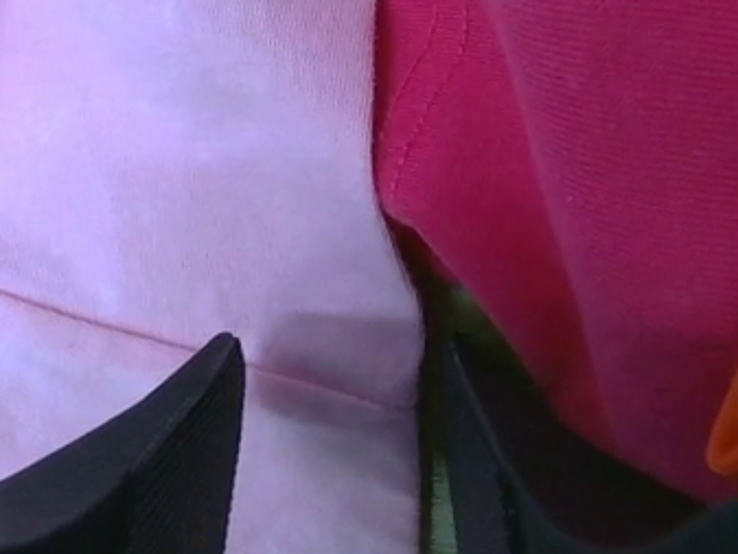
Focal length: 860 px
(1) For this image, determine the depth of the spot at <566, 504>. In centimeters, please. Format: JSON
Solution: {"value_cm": 8}
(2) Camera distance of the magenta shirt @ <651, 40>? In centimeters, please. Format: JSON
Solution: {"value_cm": 7}
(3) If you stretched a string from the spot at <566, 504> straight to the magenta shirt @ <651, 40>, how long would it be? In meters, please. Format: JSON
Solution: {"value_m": 0.04}
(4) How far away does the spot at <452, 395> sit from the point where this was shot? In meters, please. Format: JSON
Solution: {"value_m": 0.13}
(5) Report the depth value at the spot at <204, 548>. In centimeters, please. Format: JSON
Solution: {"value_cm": 11}
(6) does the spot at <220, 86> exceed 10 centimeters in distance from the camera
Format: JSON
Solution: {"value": true}
